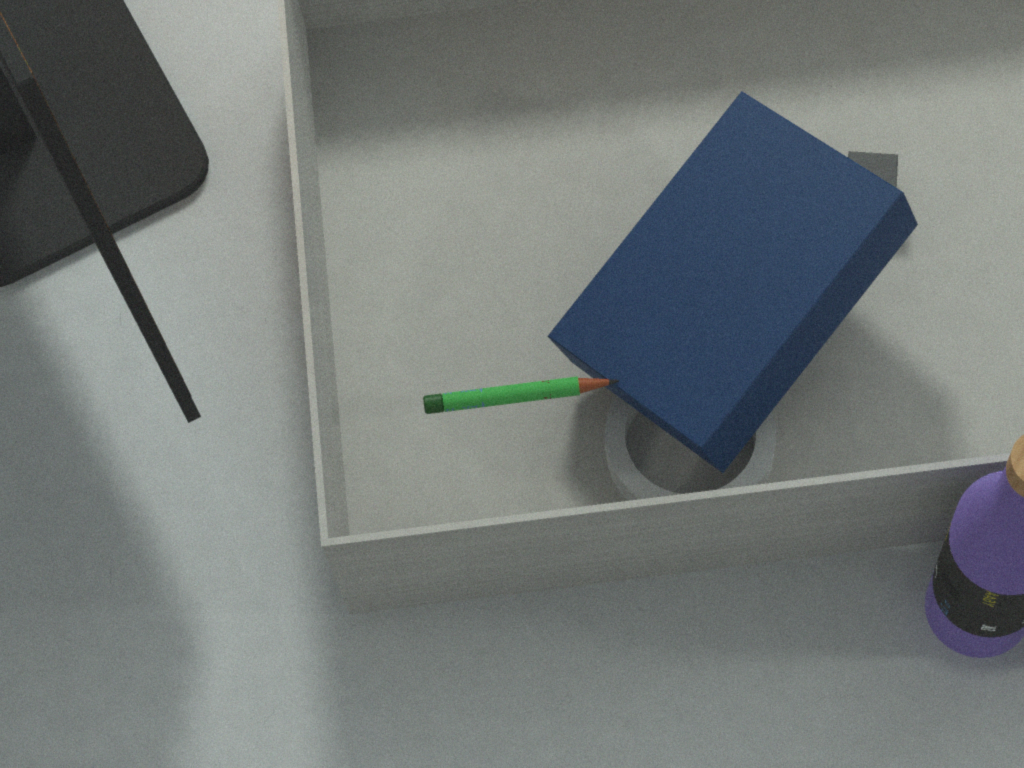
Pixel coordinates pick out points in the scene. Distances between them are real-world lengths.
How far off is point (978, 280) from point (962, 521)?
25.3 centimetres

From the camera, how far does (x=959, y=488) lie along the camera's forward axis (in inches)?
47.05

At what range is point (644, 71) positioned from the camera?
140.6cm

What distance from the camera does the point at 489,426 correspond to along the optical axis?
1.316 meters

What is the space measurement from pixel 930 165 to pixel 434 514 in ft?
1.237

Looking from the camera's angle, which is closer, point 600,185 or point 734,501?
point 734,501

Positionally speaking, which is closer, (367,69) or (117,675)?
(117,675)

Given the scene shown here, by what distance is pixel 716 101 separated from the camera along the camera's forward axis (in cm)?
139.4

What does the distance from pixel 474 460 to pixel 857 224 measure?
0.870 ft

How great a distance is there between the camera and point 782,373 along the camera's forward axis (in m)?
1.238

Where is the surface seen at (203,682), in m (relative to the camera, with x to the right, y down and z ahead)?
(-0.177, 0.171, 1.267)

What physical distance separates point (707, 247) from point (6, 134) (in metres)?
0.455

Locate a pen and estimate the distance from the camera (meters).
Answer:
[511,394], 1.236 meters

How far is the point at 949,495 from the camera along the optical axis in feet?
3.949

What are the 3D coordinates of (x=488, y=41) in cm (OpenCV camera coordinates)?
(-1.5, -22.0, 142.1)

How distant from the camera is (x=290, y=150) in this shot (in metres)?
1.264

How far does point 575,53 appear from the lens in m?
1.414

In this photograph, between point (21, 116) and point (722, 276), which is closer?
point (722, 276)
